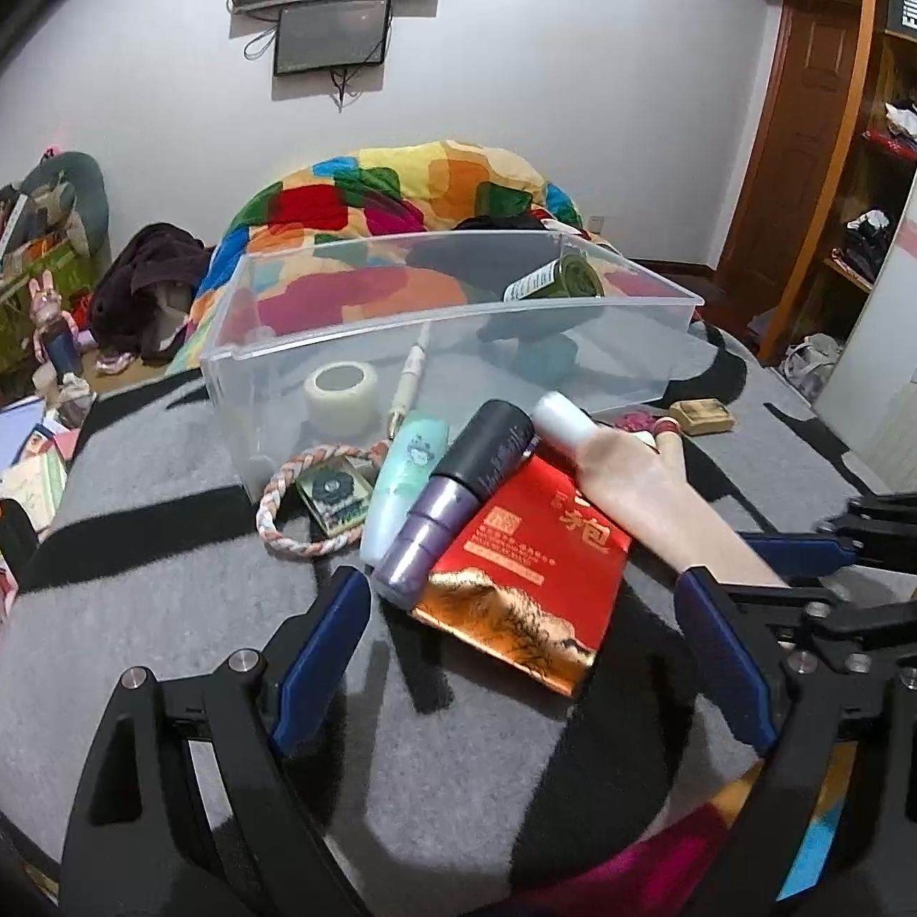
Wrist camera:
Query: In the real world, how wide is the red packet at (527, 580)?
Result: 5.3 cm
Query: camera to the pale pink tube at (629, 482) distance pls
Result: 16.9 cm
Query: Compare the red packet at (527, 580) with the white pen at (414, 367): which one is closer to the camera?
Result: the red packet
